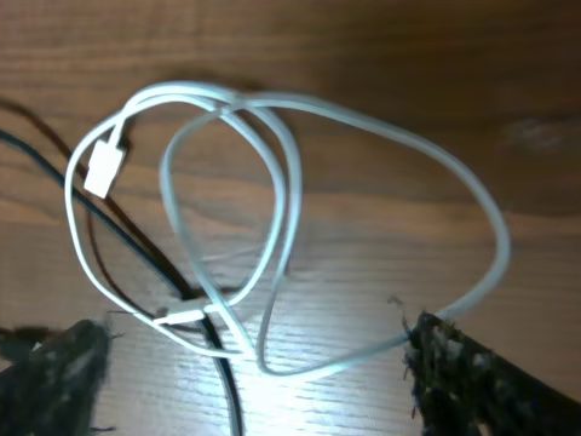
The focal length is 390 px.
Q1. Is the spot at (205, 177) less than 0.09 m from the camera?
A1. No.

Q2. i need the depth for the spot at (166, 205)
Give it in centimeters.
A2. ~18.4 cm.

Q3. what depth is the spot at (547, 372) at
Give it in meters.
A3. ~0.170 m.

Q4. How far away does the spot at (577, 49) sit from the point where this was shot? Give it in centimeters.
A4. ~15.5 cm.

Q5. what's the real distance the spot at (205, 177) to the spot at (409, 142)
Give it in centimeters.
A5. ~9.0 cm.

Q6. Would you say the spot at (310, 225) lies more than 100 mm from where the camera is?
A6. Yes.

